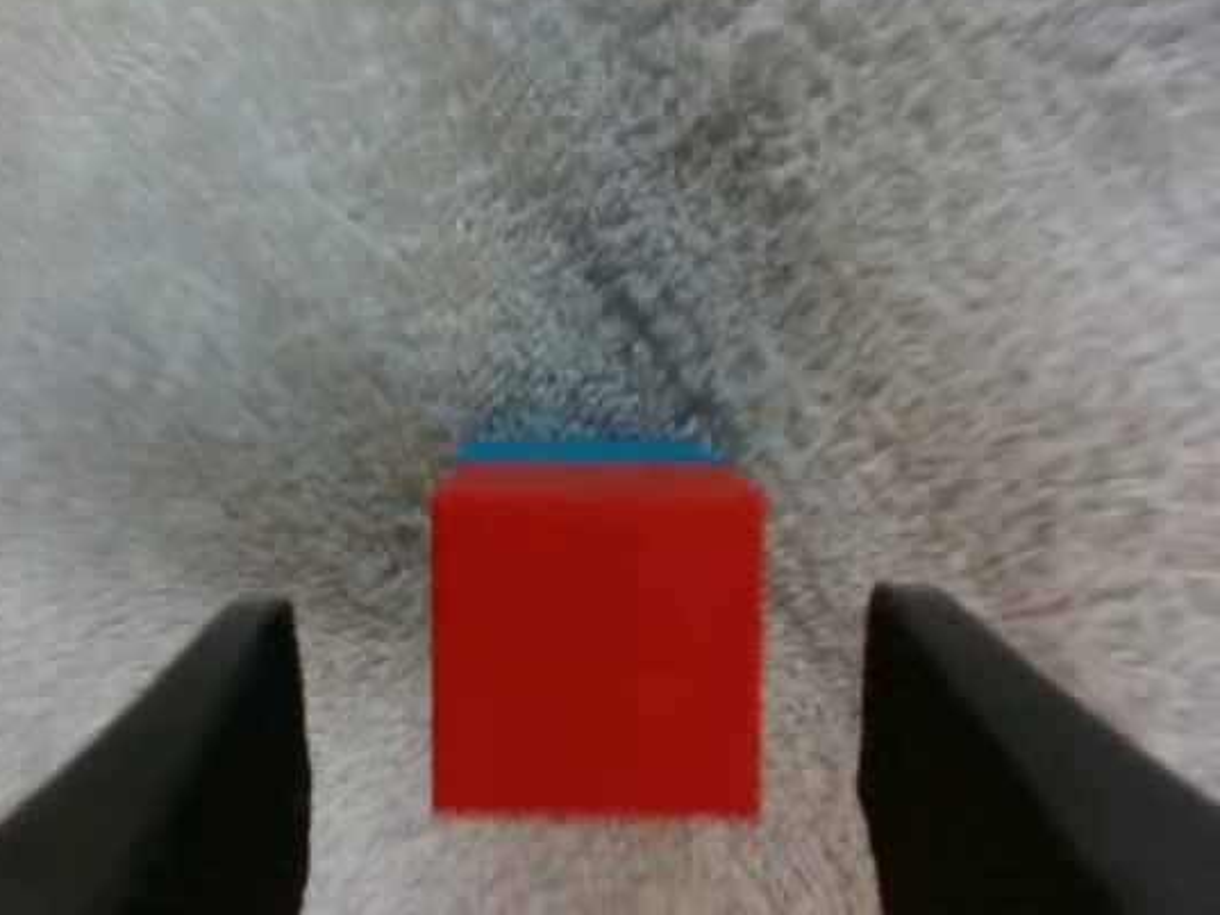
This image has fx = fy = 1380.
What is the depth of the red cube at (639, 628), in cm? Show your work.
Physical size ≈ 3.9 cm
Opposite edges: (432, 628), (762, 628)
Size in the image = 762 - 432 = 330 px
Depth = focal length · physical size / size in the image = 1380 · 3.9 / 330 = 16.3 cm
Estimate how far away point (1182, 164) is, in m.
0.23
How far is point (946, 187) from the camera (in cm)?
23.1
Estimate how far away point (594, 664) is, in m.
0.16
